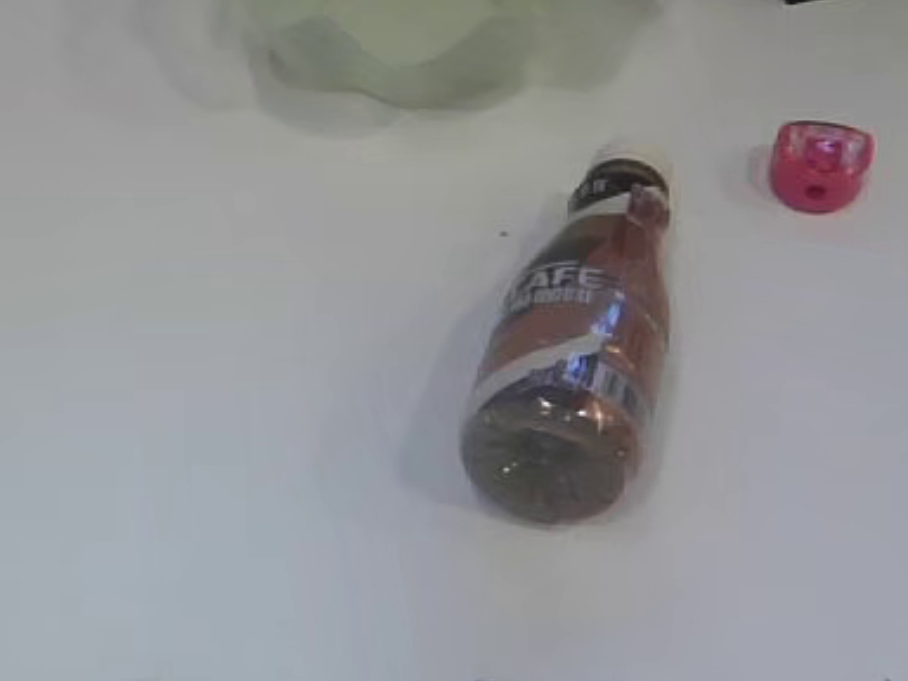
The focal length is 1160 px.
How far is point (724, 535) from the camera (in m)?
0.391
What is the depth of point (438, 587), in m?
0.389
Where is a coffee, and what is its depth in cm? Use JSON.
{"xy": [571, 362], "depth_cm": 36.3}
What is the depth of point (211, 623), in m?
0.387
